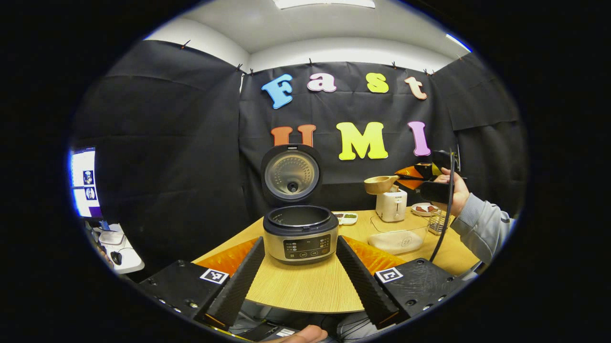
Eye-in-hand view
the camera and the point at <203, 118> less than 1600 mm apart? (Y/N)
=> Y
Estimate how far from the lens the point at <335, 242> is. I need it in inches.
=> Around 15.5 in
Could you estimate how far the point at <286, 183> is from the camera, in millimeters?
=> Around 561 mm
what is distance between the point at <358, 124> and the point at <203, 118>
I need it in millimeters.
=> Around 1007 mm
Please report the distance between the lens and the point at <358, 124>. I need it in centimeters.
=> Around 92.5 cm
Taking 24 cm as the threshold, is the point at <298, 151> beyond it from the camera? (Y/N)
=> Y
